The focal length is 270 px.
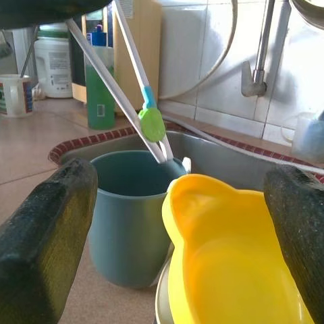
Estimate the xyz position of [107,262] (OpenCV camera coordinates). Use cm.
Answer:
(-4.2, 7.8, 21.0)

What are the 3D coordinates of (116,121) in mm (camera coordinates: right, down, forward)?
(-111, -100, 660)

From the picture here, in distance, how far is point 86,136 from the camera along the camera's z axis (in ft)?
1.863

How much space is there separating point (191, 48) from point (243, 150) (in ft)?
1.009

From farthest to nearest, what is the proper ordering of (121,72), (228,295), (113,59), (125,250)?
(121,72) → (113,59) → (125,250) → (228,295)

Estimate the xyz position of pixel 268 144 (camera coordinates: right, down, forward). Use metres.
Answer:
(0.229, -0.038, 0.582)

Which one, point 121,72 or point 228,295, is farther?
point 121,72

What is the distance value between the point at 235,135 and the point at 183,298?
0.544 m

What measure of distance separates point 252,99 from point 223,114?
8.2cm

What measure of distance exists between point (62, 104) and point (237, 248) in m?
0.758

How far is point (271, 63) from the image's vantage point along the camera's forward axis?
563mm

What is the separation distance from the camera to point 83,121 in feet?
2.168

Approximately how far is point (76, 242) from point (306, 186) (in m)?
0.066

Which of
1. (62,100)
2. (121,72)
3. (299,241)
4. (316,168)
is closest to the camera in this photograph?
(299,241)

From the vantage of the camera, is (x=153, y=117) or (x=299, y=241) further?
(x=153, y=117)

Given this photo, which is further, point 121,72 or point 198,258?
point 121,72

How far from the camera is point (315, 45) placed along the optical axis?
1.648ft

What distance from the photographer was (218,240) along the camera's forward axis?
0.577 feet

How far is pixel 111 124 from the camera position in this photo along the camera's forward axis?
61.4cm

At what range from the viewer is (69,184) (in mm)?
74

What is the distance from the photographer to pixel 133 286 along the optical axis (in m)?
0.212

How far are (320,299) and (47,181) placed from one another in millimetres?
77

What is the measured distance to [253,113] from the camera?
619 mm
